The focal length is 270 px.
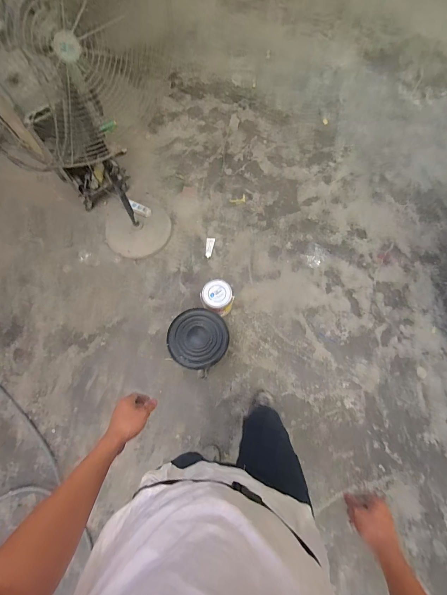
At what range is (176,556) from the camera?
0.971ft

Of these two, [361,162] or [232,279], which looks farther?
[361,162]

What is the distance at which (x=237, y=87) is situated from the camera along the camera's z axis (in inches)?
85.23

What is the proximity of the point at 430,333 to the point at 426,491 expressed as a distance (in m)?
0.748

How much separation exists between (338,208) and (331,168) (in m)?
0.321

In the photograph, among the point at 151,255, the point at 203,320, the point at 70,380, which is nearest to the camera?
the point at 203,320

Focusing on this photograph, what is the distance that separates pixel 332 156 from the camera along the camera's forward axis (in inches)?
74.45

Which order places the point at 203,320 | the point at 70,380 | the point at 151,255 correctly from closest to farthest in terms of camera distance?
the point at 203,320
the point at 70,380
the point at 151,255

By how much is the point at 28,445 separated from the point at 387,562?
1534mm

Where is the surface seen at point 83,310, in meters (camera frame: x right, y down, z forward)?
(-0.807, 0.076, 1.587)

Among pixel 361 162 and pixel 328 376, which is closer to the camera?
pixel 328 376

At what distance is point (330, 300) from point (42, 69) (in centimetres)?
171.5

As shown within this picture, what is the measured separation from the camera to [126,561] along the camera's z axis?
0.317 m

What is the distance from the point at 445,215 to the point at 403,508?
1611mm

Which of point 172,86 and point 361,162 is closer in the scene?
point 361,162

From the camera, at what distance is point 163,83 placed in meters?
2.244

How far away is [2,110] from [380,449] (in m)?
2.527

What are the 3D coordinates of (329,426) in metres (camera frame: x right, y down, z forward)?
(0.517, 0.632, 1.341)

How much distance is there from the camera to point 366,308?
1523 millimetres

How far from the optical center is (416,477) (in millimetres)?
1254

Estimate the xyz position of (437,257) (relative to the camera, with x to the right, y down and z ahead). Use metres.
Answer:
(1.252, -0.234, 1.608)

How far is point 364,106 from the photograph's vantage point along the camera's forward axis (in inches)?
78.70

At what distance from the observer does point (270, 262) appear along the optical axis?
5.395ft
